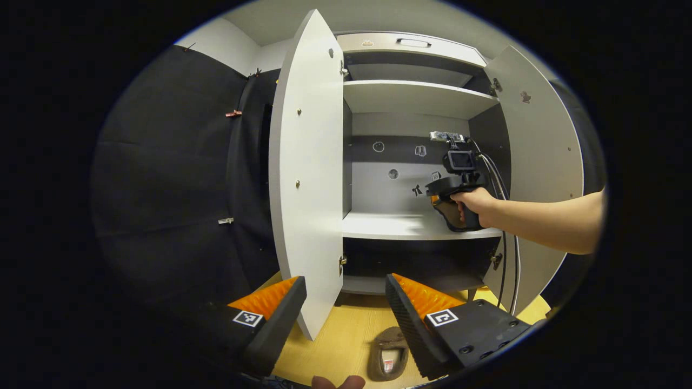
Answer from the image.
A straight line from the shoe cabinet at [411, 97] to pixel [311, 127] would be 41 cm long.
Measured from the camera, the farther of pixel [457, 121] and the shoe cabinet at [411, 97] is pixel [457, 121].
Measured from the camera, pixel [311, 127] is 22 cm away.
As the crow flies, pixel [233, 190] to pixel [457, 121] is 119 cm.
The distance from the camera to pixel [277, 242] comes out to 17 cm.
The distance between the lens and pixel [279, 220] is 17 cm.
Measured in 3D, the distance from pixel [279, 220] to pixel [277, 242] is 3 cm.
